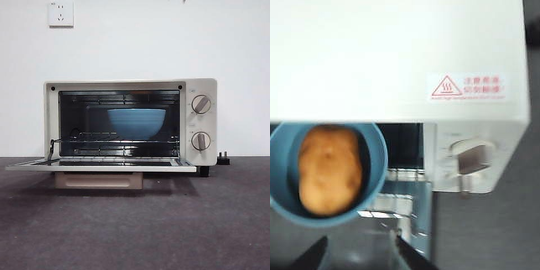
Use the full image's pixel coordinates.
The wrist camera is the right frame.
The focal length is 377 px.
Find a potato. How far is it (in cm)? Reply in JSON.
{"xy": [330, 168], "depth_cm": 33.9}
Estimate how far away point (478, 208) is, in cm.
44.3
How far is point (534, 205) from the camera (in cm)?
43.5
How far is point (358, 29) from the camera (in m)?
0.304
